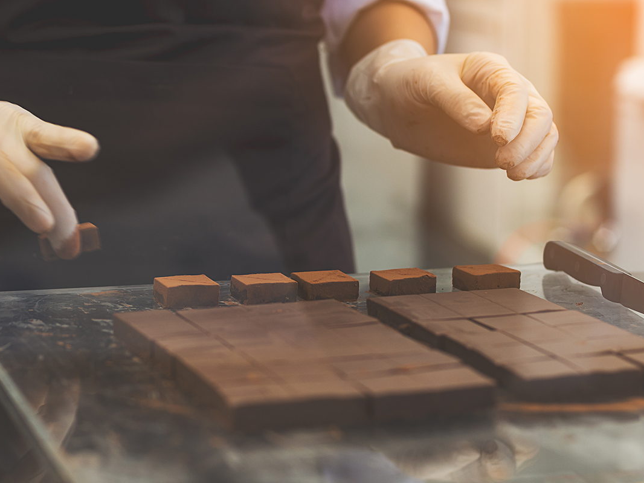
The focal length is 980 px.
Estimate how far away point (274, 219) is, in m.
0.964
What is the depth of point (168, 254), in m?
0.920
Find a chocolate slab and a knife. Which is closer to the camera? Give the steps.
Chocolate slab: pixel (302, 363), depth ≈ 53.0 cm
Knife: pixel (614, 283), depth ≈ 71.0 cm
Depths: 53.0 < 71.0
Closer to the camera: chocolate slab
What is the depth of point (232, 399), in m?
0.474
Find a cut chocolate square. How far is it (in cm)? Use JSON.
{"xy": [429, 394], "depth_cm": 49.2}
